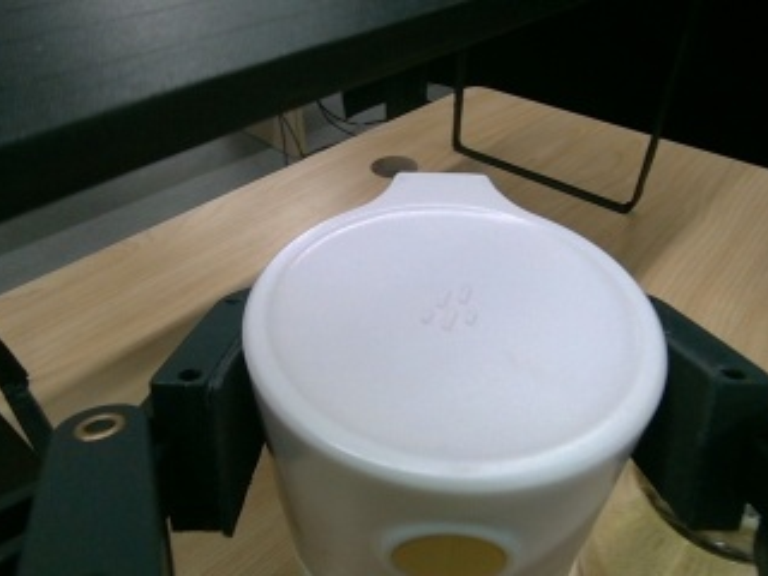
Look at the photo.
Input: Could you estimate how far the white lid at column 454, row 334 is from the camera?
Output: 73 mm
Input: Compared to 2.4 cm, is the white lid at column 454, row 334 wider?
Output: yep
